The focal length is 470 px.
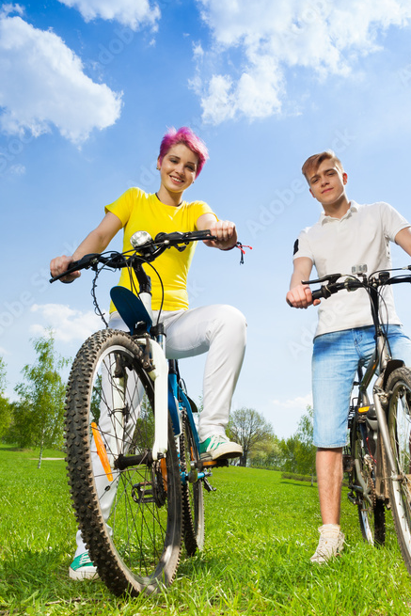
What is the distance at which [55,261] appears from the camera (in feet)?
10.2

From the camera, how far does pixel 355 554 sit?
10.3ft

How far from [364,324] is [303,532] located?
2.81m

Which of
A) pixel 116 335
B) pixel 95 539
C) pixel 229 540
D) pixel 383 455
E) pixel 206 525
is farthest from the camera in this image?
pixel 206 525

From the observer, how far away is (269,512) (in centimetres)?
1270

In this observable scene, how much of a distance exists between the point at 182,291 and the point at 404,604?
8.19 ft

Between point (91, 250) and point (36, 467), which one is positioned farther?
point (36, 467)

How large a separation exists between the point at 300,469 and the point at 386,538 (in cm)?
6099

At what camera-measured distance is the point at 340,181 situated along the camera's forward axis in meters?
4.29

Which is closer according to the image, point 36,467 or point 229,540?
point 229,540

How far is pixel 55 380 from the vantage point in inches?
1600

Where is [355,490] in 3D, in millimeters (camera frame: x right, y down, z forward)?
(1348, 1642, 4041)

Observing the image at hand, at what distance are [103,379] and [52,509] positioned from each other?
659 cm

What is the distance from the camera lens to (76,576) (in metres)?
2.67

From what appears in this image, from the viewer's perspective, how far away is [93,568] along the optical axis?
2721 mm

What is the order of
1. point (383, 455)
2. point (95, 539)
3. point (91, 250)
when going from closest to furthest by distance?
point (95, 539) → point (383, 455) → point (91, 250)

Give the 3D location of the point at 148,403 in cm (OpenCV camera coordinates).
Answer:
(-37, 63, 304)

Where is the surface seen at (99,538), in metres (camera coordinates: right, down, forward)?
(-0.45, 0.98, 1.96)

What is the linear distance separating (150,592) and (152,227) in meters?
2.61

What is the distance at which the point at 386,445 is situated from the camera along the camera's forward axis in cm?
301

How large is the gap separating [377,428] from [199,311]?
1560mm

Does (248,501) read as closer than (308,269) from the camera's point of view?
No

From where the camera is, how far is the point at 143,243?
2.98m
